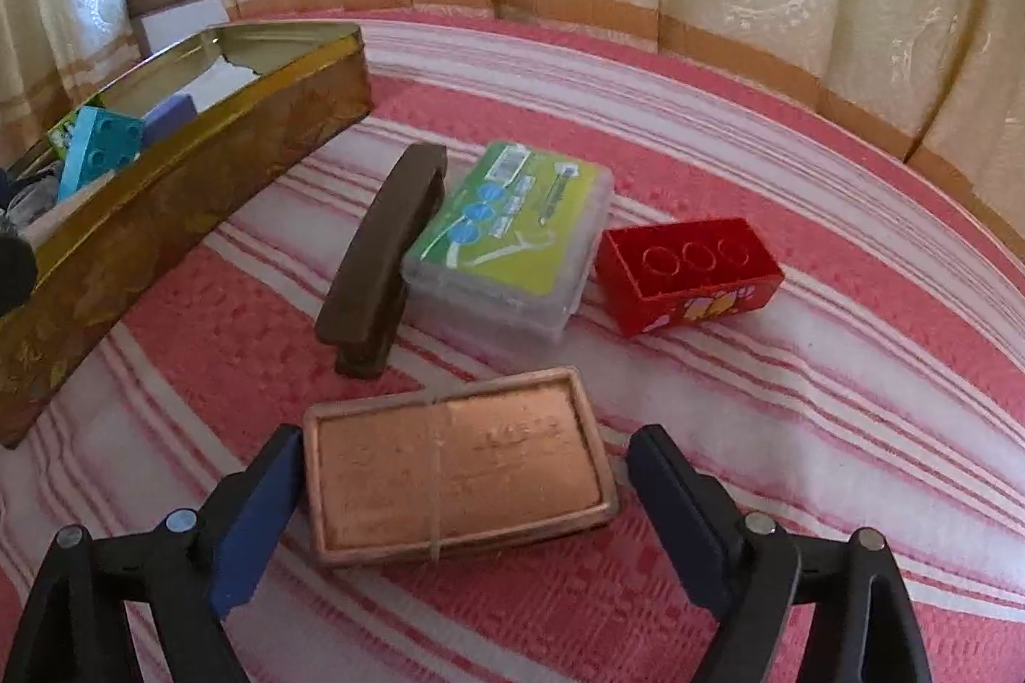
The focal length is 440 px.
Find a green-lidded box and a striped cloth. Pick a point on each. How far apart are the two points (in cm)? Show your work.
Green-lidded box: at (507, 237), depth ≈ 13.4 cm
Striped cloth: at (824, 389), depth ≈ 12.2 cm
Gap across the image ≈ 13.0 cm
Depth gap = 13.4 - 12.2 = 1.2 cm
Total distance = √(gap across the image² + depth gap²) = √(13.0² + 1.2²) = 13.1 cm
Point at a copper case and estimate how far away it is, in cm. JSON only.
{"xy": [456, 464], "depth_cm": 10.0}
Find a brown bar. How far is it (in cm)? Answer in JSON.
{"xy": [384, 259], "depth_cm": 13.2}
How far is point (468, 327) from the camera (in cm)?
14.5
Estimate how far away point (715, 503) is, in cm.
7.5
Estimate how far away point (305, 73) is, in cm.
18.6
